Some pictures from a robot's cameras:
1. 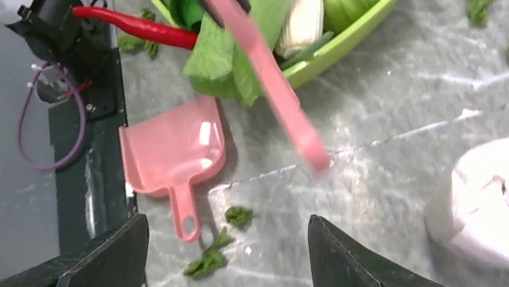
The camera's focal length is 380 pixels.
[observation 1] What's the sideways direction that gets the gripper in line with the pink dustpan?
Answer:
left
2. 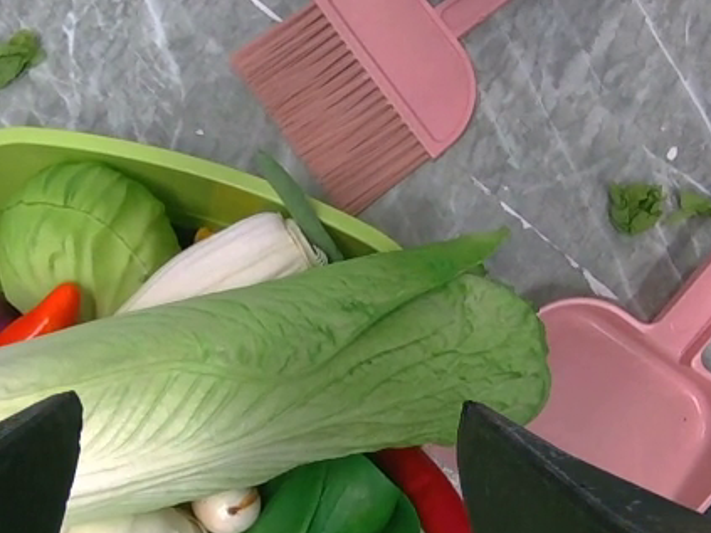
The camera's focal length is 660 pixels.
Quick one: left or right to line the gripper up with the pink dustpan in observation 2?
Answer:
right
